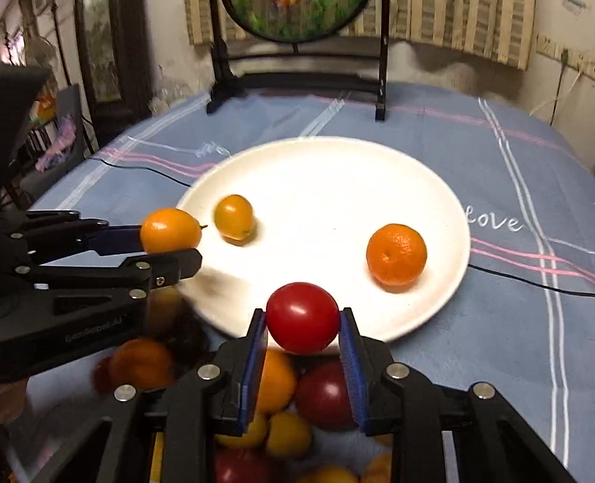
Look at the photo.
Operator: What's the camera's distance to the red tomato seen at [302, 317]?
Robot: 10.6 centimeters
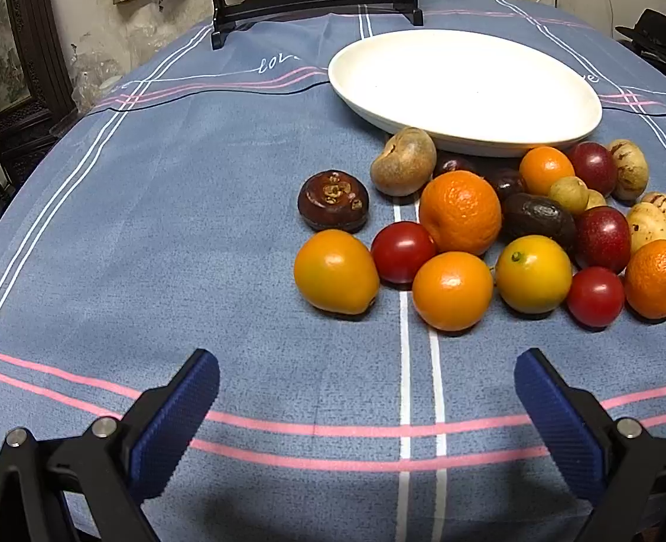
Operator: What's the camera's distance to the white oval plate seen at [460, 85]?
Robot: 31.2 centimeters
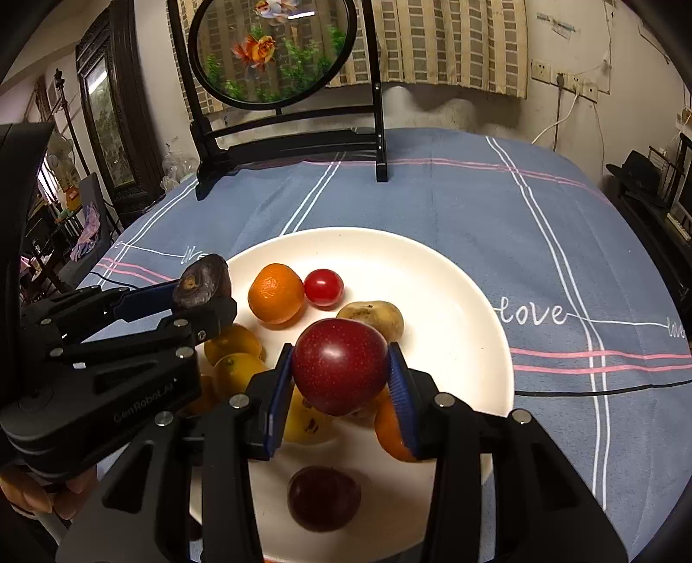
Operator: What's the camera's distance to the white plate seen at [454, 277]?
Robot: 18.7 centimeters
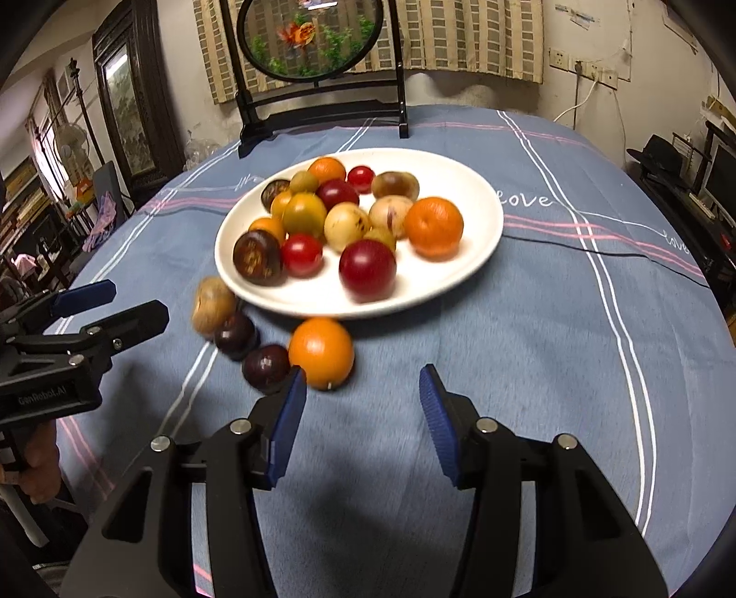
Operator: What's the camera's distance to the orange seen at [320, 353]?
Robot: 14.4 centimeters
